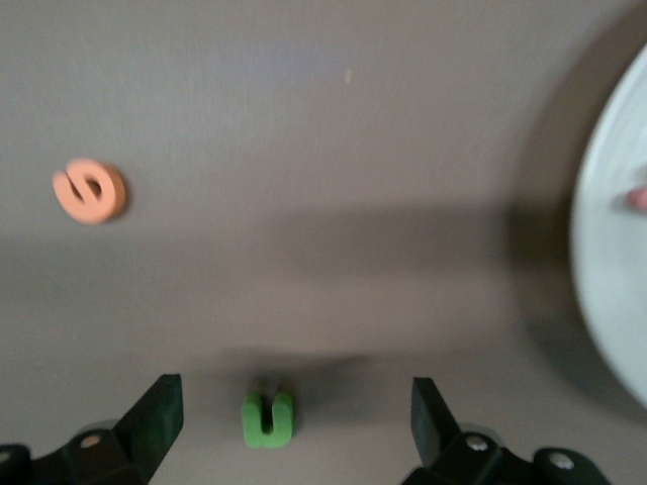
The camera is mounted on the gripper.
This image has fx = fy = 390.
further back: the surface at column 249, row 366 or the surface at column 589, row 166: surface at column 249, row 366
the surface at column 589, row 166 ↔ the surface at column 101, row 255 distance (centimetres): 20
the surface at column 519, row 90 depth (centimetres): 15
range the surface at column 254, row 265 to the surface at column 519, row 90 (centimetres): 13
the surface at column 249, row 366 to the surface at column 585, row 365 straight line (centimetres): 15
